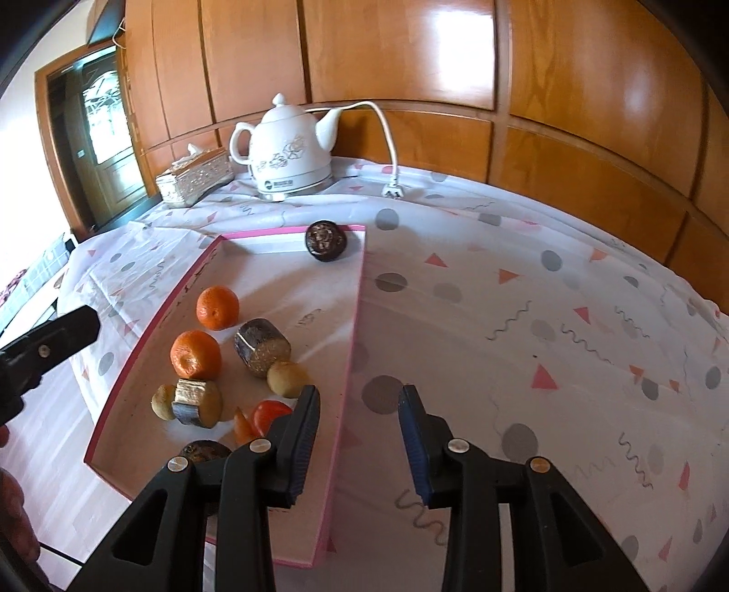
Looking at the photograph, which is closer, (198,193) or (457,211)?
(457,211)

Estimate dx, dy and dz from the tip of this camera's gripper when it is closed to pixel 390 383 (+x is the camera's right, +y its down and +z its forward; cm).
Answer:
(2.2, 1.0, 6.6)

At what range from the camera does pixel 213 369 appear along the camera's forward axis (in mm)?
184

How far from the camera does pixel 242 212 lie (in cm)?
42.5

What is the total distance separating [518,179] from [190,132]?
1001mm

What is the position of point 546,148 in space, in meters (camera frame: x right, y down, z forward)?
(0.298, -0.268, 0.310)

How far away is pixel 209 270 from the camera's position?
296mm

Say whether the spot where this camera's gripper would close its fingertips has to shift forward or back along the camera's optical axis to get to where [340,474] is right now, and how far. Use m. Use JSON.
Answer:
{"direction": "forward", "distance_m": 0.021}

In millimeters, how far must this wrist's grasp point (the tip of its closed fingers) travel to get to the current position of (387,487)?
68

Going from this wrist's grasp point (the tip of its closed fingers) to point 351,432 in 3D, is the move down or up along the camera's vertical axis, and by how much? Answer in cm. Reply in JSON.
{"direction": "down", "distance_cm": 3.8}

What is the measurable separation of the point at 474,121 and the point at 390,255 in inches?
11.81

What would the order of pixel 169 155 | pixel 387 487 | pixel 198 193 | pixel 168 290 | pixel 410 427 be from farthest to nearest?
pixel 169 155, pixel 198 193, pixel 168 290, pixel 387 487, pixel 410 427

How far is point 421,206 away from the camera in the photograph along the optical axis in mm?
338

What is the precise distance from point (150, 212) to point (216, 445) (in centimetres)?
75.2

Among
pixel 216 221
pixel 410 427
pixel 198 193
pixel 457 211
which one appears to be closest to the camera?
pixel 410 427

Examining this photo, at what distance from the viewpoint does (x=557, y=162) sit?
311 mm

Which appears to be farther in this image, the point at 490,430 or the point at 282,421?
the point at 490,430

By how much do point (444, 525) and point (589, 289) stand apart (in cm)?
31.6

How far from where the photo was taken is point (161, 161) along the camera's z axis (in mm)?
896

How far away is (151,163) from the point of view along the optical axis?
0.946 m

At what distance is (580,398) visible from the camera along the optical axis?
17.2cm

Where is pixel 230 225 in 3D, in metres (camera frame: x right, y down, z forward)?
(-0.197, -0.142, 0.389)

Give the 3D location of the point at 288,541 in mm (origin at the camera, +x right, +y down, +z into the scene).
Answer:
(-39, 127, 118)

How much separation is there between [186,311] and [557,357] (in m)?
0.364

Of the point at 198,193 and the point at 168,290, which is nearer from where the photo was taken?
the point at 168,290

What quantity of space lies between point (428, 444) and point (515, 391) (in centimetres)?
14.5

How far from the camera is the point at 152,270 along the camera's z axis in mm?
342
